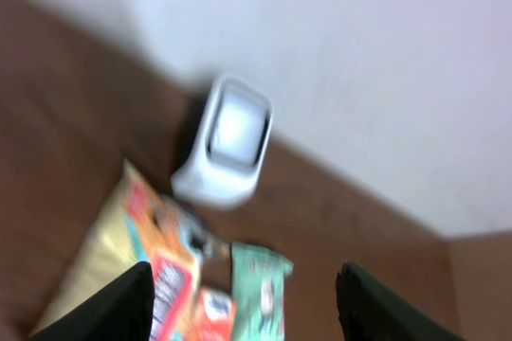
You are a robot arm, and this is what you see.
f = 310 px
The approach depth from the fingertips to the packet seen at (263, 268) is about 0.210 m.
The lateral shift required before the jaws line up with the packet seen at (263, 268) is 0.024 m to the right.
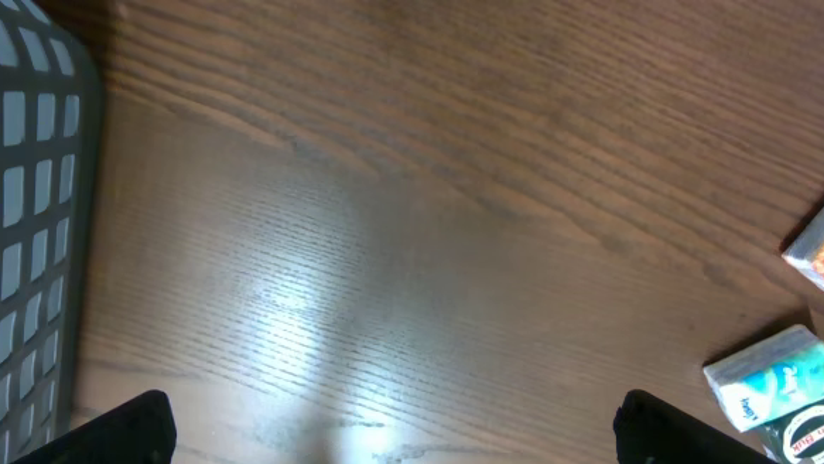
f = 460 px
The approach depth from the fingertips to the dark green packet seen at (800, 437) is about 0.181 m.
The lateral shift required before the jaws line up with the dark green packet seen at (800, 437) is 0.314 m to the right.
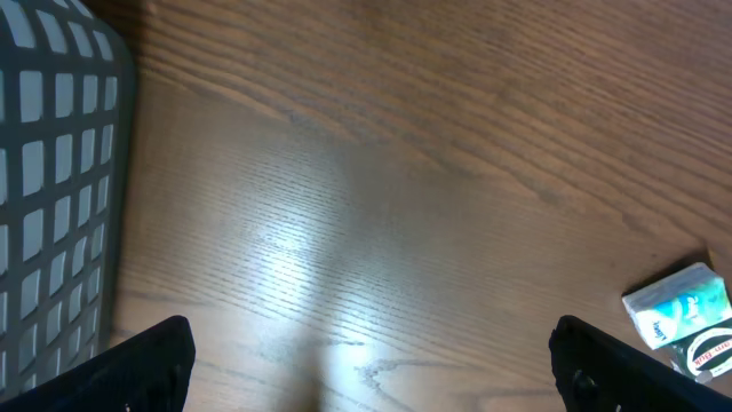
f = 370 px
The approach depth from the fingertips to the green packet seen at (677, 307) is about 0.183 m.
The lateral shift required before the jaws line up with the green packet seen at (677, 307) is 0.275 m to the right.
